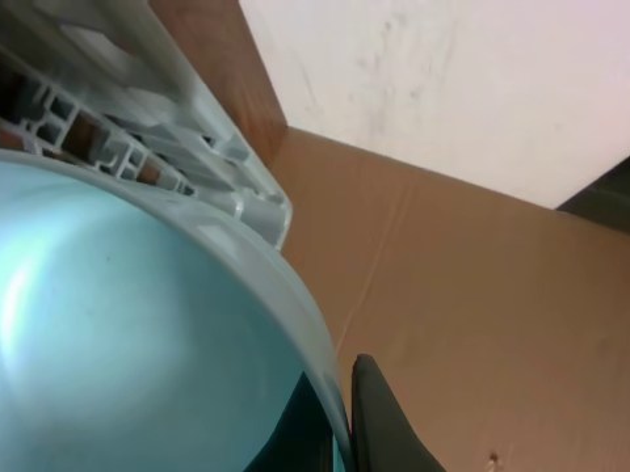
- viewer distance to the point at [83, 274]: 4.9 inches.
- depth of the point at [378, 102]: 16.9 inches.
- camera range to the point at [364, 260]: 20.2 inches.
- distance from the point at [374, 150] to the point at [378, 102]: 4.5 inches.
- more remote of the point at [183, 105] and the point at [374, 150]: The point at [374, 150].
- the point at [576, 303] depth from viewpoint: 18.1 inches.
- depth to the point at [12, 53]: 7.0 inches.
- spatial distance the point at [576, 303] to the point at [83, 274]: 19.6 inches.
